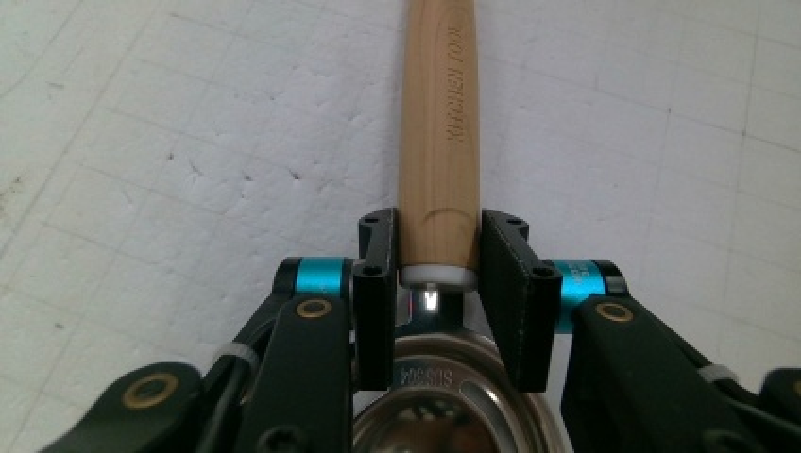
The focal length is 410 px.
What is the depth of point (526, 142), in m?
0.13
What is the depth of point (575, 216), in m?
0.12
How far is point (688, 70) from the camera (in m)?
0.13
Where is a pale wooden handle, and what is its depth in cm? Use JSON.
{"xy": [437, 193], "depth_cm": 9.0}
